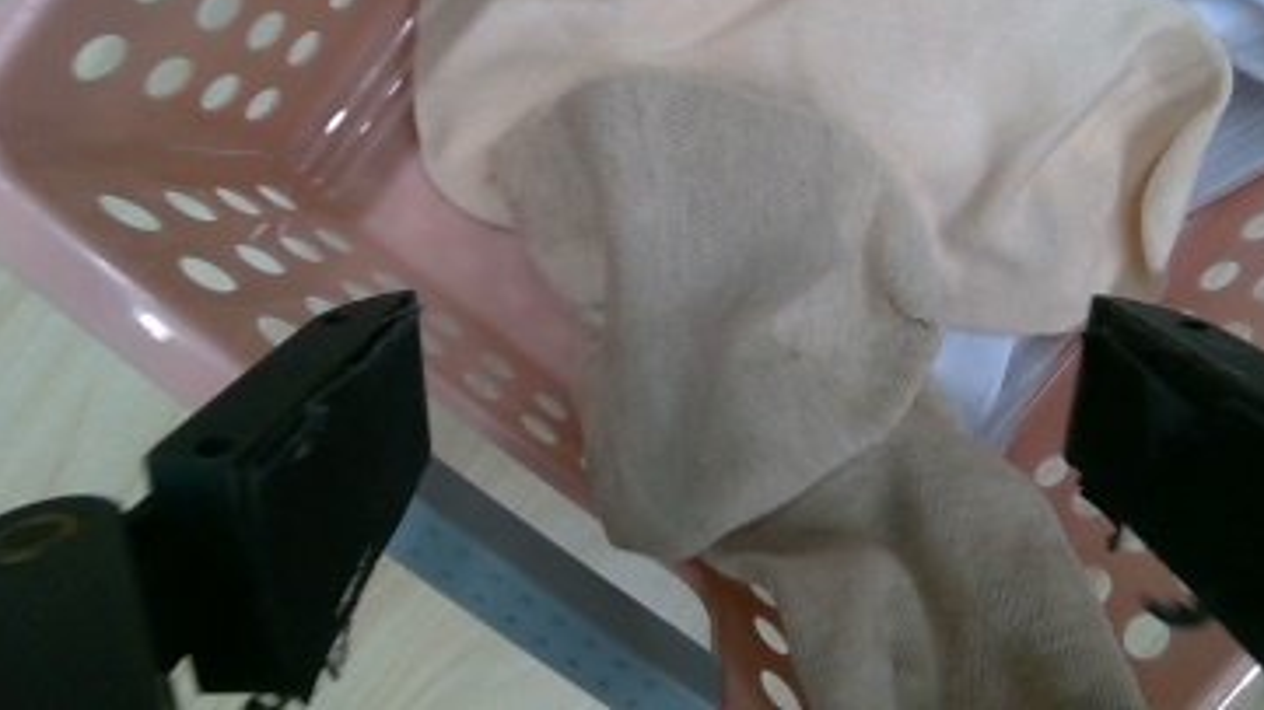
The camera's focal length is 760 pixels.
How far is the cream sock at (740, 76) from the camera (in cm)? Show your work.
Physical span ≈ 17.5 cm
Endpoints: (424, 4), (1192, 180)
Apparent span = sqrt((1192 - 424)^2 + (180 - 4)^2) = 788 px
Distance = focal length * physical span / apparent span = 760 * 17.5 / 788 = 16.9 cm
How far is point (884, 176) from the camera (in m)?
0.17
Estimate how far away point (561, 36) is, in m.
0.18
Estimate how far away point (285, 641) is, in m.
0.07
